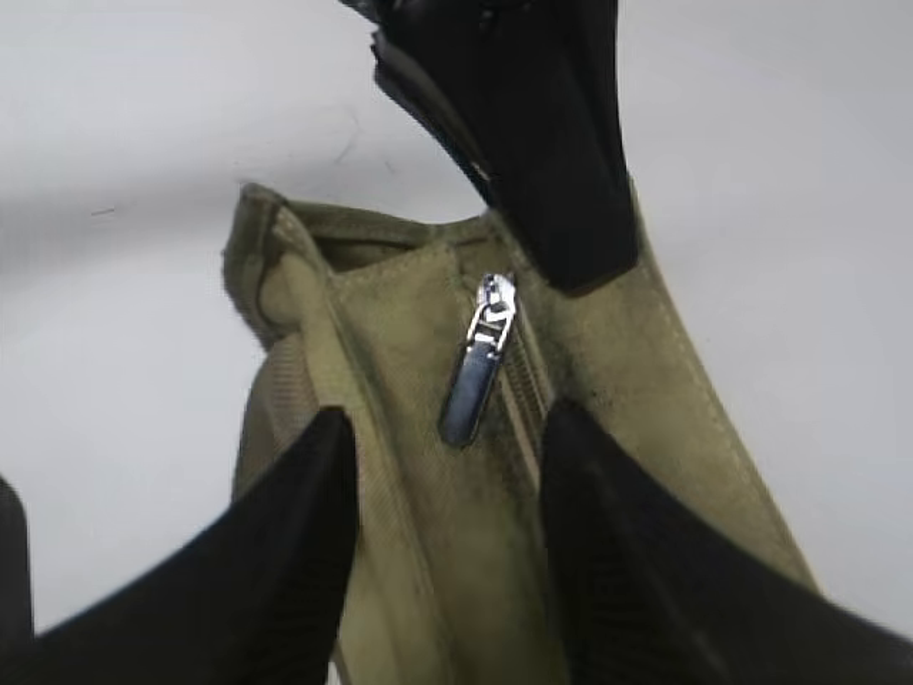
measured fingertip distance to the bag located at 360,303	85 mm.
